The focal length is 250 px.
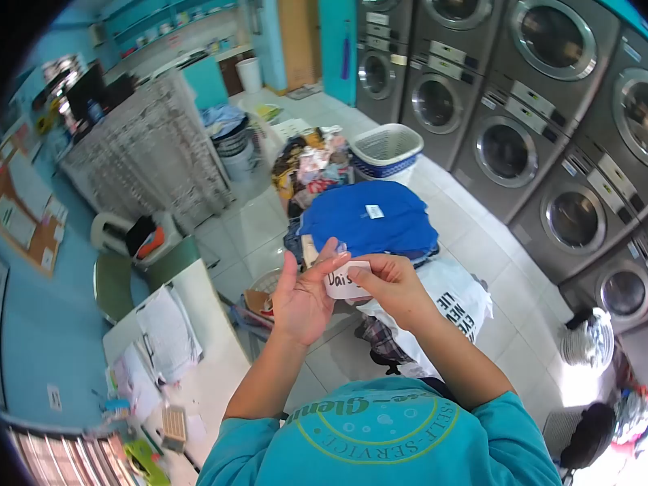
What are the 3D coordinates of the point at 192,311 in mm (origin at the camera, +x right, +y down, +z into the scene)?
(-477, 235, 779)

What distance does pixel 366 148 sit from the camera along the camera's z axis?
1583 mm

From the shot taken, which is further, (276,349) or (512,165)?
(512,165)

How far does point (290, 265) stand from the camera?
1.010 feet

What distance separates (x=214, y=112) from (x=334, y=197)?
134.6cm

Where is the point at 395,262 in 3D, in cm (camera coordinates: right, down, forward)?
(8.7, 2.3, 29.4)

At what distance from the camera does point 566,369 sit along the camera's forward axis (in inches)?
38.13

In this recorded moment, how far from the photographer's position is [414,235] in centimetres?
107.6

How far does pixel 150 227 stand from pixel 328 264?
1772 millimetres

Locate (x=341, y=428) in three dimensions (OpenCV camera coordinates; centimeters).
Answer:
(1.4, 21.2, 22.8)

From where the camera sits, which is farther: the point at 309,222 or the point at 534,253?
the point at 534,253

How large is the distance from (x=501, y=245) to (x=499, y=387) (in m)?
1.75

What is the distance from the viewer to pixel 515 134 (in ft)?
4.03

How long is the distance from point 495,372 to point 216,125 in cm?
216.9

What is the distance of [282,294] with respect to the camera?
30.3cm

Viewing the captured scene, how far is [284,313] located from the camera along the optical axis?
0.988 ft

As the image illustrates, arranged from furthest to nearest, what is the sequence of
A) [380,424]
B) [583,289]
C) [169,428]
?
[583,289] → [169,428] → [380,424]

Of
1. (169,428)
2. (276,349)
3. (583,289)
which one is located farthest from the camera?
(583,289)

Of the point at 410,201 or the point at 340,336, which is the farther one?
the point at 340,336

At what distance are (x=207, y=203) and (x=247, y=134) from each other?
0.67 metres

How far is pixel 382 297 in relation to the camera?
0.901 ft

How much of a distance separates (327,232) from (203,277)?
53.6 centimetres

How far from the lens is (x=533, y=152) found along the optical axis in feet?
3.80
